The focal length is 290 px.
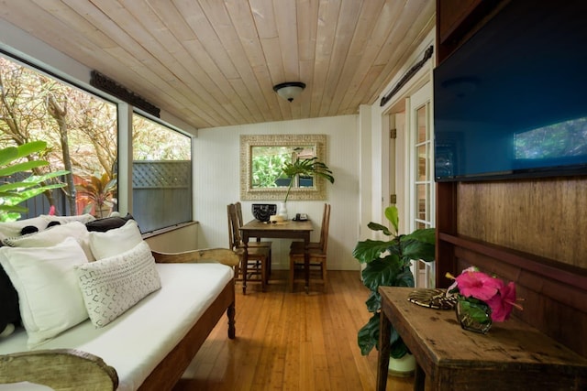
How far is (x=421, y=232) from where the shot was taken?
182cm

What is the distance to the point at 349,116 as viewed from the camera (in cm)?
432

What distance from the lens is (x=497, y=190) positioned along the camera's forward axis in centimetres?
126

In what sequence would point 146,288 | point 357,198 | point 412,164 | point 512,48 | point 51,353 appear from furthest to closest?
point 357,198
point 412,164
point 146,288
point 512,48
point 51,353

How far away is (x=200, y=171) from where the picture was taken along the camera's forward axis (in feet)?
14.7

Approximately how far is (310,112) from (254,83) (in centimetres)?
138

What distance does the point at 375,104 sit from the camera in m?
3.63

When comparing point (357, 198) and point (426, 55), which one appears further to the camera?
point (357, 198)

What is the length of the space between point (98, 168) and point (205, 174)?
1921 mm

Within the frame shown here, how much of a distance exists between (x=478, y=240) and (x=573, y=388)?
2.19 ft

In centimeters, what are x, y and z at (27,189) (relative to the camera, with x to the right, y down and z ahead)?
(-180, -4, 194)

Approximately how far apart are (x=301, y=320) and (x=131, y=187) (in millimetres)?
2096

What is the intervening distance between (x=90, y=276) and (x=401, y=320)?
1.38m

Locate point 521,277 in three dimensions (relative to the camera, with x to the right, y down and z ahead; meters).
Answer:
(0.86, 0.31, 1.08)

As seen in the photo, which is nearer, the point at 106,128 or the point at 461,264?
the point at 461,264

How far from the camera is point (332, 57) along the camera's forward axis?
2.33m

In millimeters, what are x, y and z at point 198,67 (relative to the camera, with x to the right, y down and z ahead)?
(-761, -1030, 2305)

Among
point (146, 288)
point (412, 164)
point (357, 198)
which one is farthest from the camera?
point (357, 198)

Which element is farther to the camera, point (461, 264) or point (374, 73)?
point (374, 73)

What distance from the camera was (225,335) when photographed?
2.37 meters

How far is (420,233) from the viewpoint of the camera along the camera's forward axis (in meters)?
1.80

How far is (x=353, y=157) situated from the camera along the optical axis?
431 centimetres

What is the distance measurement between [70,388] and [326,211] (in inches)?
116
